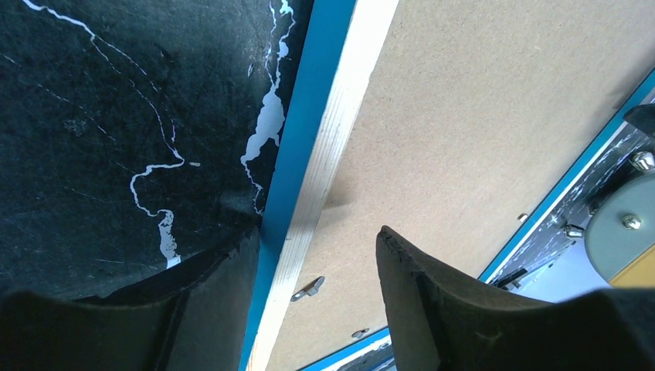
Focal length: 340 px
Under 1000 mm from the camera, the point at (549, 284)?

yes

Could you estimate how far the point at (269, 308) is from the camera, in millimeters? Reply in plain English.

The point at (269, 308) sits 164 mm from the camera.

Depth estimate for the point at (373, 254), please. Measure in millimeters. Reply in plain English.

The distance between the lens and the point at (373, 254) is 208 mm.

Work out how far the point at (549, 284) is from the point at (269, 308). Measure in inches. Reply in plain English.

The distance of the point at (549, 284) from the point at (269, 308) is about 34.5 in.

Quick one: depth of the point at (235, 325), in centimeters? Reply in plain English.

Looking through the camera, the point at (235, 325) is about 10.9 cm away.

